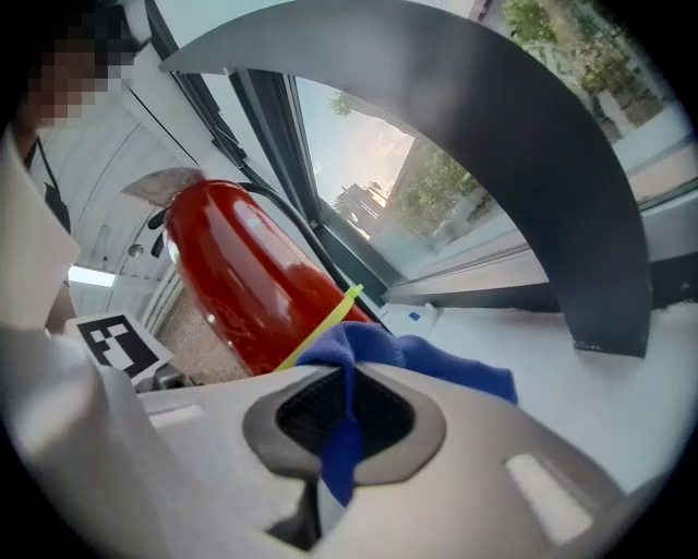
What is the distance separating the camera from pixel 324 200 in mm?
784

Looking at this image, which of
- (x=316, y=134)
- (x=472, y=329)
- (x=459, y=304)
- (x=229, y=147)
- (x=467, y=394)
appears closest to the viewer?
(x=467, y=394)

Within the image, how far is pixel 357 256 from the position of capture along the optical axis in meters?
0.954

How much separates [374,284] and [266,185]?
96.7 centimetres

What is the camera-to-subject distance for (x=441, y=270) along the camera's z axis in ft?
1.387

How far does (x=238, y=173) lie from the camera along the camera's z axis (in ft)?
3.391

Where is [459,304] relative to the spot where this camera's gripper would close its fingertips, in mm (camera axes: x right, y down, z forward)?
(233, -1, 196)

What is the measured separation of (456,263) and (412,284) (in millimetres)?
236

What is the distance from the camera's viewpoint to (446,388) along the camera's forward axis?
0.062 m

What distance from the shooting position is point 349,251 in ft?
3.143

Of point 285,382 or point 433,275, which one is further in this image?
point 433,275

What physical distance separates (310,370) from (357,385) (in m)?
0.032

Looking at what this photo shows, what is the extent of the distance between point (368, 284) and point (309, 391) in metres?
0.890

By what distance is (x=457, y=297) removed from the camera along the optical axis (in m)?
0.293

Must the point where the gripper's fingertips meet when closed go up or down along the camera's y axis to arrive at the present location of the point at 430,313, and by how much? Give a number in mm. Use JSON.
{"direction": "down", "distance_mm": 38}

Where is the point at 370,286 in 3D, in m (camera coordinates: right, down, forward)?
(0.114, 0.043, 0.948)

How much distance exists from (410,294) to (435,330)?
19.0 cm

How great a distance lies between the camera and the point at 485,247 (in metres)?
0.278

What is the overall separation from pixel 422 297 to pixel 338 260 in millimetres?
617

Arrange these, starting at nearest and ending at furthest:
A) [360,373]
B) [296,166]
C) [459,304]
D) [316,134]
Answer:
[360,373], [459,304], [316,134], [296,166]

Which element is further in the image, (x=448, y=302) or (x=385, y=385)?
(x=448, y=302)

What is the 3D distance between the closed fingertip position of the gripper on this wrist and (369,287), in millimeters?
850

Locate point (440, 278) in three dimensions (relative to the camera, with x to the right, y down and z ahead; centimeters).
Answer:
(23.6, -0.1, 40.3)

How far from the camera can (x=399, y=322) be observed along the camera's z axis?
21.93 inches

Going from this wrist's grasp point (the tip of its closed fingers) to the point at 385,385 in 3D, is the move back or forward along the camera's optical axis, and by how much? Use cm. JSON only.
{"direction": "back", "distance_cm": 3.5}

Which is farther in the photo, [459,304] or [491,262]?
[459,304]

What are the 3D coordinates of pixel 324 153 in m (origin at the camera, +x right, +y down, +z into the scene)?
(-0.084, -0.400, 0.445)
